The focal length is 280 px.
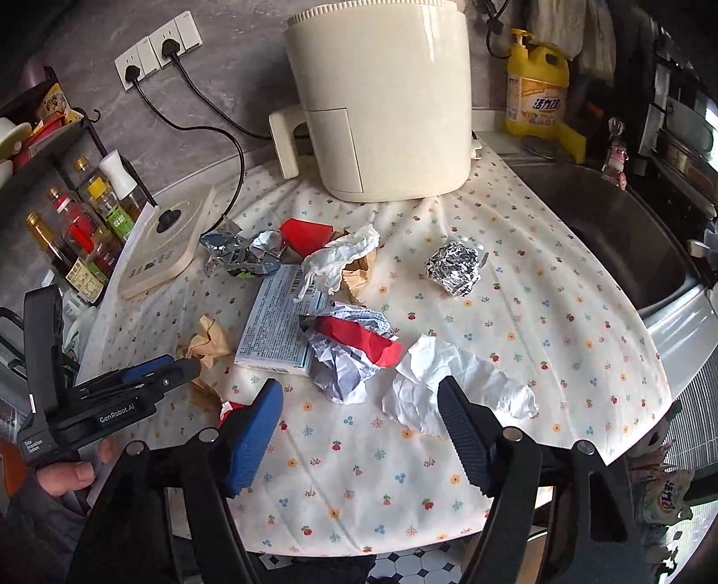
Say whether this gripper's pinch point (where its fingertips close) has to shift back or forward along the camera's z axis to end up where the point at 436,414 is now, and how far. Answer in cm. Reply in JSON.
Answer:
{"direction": "forward", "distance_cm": 4.6}

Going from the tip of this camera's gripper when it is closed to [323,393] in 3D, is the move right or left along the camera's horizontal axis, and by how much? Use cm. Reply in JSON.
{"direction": "left", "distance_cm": 2.9}

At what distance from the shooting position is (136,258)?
13.97 inches

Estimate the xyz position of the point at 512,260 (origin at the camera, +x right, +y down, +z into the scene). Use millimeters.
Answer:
(159, -49, 251)

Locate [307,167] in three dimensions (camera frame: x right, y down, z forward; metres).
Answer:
(-0.083, -0.228, 0.404)

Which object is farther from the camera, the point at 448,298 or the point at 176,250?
the point at 176,250

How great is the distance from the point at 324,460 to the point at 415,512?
0.253 ft

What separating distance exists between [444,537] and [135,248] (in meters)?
0.59

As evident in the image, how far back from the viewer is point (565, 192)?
0.40m

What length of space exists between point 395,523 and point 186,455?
15.5 cm

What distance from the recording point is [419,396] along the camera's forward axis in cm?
18.7

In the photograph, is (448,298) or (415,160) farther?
(415,160)

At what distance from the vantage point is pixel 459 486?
0.15 m

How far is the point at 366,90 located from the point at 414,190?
0.14 meters

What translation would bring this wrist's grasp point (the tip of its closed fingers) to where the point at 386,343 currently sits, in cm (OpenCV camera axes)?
(1.6, -1.4, 4.0)

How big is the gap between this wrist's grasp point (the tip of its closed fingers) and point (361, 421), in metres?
0.08

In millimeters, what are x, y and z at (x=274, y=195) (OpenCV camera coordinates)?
(-130, -174, 389)

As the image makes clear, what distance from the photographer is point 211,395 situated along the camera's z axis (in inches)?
8.81

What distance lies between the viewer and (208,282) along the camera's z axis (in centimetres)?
31.1

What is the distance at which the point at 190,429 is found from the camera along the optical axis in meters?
0.21

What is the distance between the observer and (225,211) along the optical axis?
366 millimetres

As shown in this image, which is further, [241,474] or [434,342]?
[434,342]

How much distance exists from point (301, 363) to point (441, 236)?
19.7 centimetres

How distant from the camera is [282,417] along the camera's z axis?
20.4cm

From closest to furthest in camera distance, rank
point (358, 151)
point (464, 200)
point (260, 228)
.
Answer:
point (358, 151), point (464, 200), point (260, 228)

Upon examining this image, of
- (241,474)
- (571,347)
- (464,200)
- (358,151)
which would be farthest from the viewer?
(464,200)

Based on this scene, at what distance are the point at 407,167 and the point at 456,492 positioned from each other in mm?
315
